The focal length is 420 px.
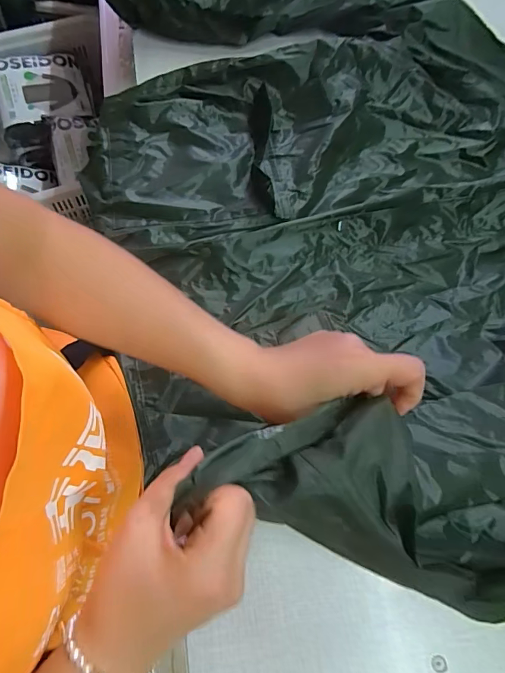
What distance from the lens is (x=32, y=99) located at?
111.7 centimetres

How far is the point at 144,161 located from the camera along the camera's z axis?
0.56 m

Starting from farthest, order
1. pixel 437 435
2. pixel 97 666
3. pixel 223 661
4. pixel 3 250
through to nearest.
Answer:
1. pixel 223 661
2. pixel 437 435
3. pixel 3 250
4. pixel 97 666

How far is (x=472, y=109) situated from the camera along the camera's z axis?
0.62m

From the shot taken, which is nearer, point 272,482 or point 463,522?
point 272,482

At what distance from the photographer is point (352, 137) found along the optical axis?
1.956 feet

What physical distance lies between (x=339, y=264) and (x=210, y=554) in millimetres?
417

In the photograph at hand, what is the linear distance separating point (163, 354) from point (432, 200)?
451 mm

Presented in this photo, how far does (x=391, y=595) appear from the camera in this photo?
1.483 ft

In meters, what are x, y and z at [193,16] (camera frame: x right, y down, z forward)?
(-0.090, -0.471, 0.592)

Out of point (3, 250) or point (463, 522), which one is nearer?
point (3, 250)

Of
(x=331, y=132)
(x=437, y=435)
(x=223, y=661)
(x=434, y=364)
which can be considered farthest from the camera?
(x=331, y=132)

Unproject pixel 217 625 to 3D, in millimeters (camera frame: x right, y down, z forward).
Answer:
(-39, 281, 421)

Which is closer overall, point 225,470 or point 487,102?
point 225,470

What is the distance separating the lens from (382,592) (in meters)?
0.45

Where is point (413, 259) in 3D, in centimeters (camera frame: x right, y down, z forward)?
(19.9, -10.2, 56.5)

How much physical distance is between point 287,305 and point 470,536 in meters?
0.29

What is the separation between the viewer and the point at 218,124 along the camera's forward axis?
1.935 feet

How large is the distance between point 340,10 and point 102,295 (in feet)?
2.02

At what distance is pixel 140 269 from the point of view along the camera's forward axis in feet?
1.03

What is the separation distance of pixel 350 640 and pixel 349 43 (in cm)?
72.5

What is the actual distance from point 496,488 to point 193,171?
479 mm

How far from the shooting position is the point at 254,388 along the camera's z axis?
292 millimetres
